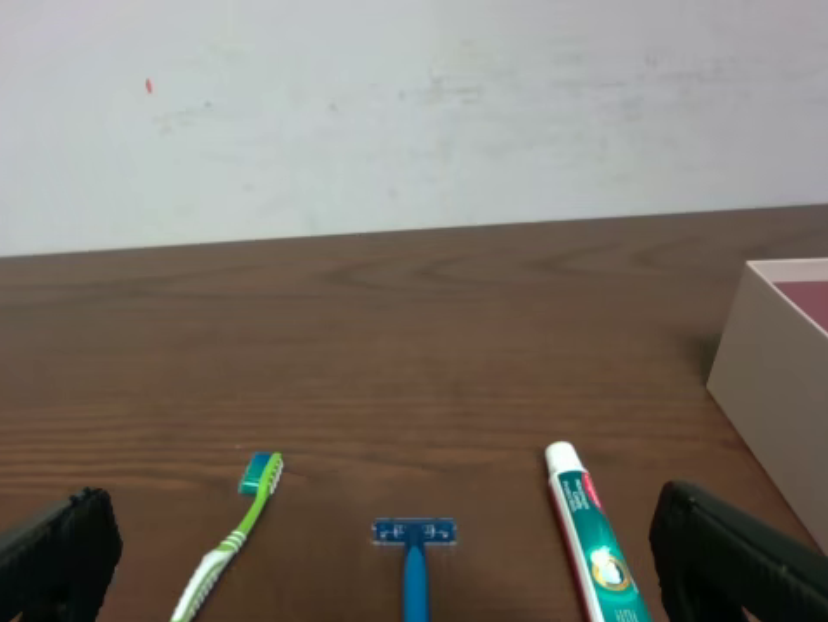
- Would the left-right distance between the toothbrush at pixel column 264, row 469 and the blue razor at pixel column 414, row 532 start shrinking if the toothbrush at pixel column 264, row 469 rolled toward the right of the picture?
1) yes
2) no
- 1
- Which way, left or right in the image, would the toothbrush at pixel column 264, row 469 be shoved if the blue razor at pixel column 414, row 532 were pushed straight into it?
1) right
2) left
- 2
